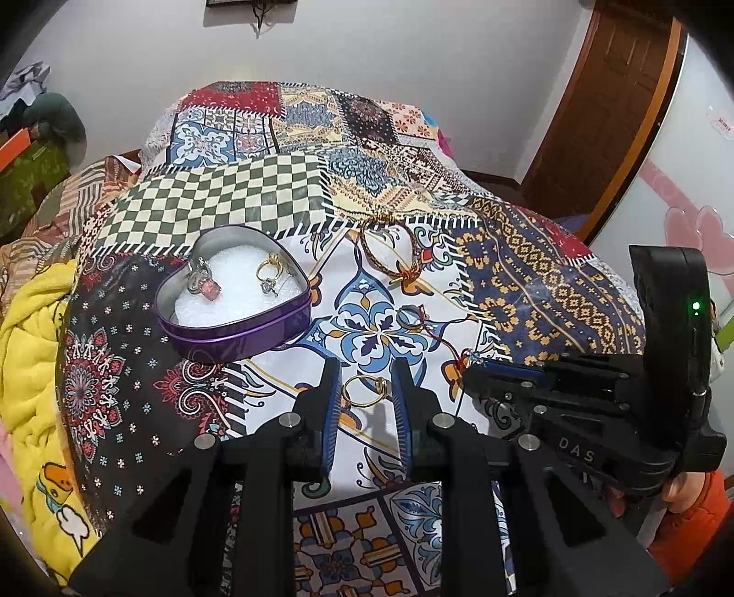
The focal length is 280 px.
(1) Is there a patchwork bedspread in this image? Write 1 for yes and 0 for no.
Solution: 1
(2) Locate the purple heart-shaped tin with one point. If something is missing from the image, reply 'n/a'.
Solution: (234, 294)
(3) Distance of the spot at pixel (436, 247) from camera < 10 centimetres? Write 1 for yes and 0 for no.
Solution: 0
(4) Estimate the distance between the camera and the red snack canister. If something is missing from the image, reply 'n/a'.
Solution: n/a
